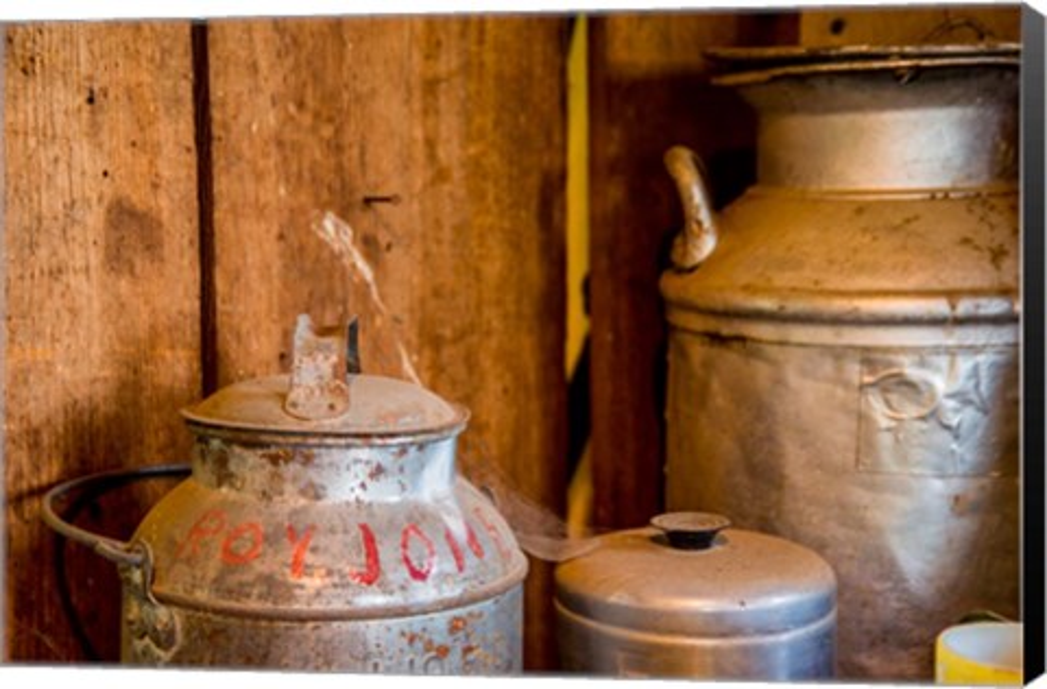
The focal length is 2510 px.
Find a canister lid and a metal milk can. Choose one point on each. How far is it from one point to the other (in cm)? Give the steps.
Canister lid: at (856, 59), depth ≈ 176.2 cm
Metal milk can: at (862, 336), depth ≈ 174.3 cm
Gap across the image ≈ 19.4 cm
Depth gap = 176.2 - 174.3 = 1.9 cm
Straight-line distance = √(gap across the image² + depth gap²) = √(19.4² + 1.9²) = 19.5 cm
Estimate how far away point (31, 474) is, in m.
1.60
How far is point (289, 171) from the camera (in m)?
1.74
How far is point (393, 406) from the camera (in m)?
1.51
